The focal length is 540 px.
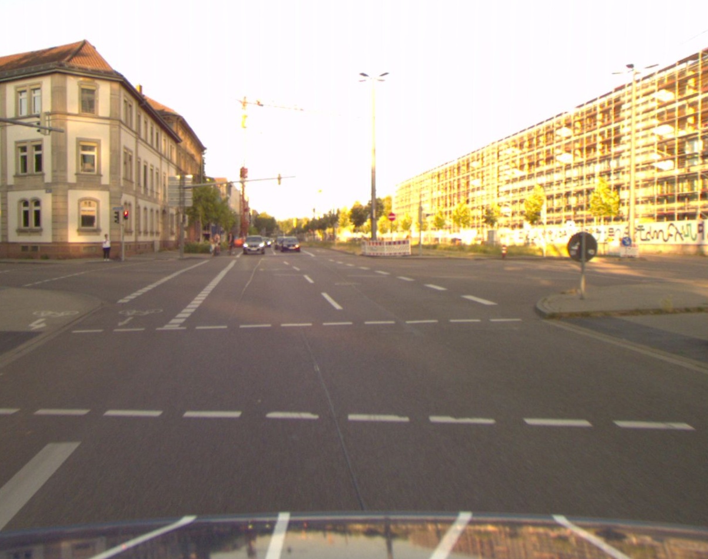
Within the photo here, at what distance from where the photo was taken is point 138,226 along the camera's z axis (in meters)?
38.6

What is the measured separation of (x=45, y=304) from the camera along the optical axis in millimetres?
12270

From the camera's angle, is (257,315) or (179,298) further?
(179,298)

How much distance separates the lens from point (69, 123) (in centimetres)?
3146

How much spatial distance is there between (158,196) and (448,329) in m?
42.5

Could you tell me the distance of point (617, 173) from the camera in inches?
2933

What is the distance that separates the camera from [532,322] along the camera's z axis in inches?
401

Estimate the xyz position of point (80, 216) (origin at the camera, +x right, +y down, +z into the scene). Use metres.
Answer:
(-17.97, -4.06, 32.48)

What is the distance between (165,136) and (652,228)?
4750 centimetres

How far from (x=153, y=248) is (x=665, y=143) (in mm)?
58209

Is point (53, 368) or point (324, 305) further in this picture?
point (324, 305)

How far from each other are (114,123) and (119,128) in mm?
448

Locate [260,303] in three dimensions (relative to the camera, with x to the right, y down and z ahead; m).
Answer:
(-2.38, 0.57, 12.78)

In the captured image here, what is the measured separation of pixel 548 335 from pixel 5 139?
3689 centimetres

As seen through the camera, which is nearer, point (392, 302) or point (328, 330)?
point (328, 330)

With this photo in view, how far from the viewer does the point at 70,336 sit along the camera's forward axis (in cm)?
898

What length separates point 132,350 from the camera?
304 inches

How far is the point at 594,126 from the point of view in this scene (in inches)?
3003

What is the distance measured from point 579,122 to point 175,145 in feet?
196

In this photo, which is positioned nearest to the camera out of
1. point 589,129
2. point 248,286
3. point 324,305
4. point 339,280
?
point 324,305

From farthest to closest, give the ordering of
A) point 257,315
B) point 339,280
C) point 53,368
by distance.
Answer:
point 339,280 → point 257,315 → point 53,368

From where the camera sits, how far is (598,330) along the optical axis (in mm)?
9188

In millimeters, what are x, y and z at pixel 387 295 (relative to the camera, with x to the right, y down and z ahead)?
(700, 381, 14281)
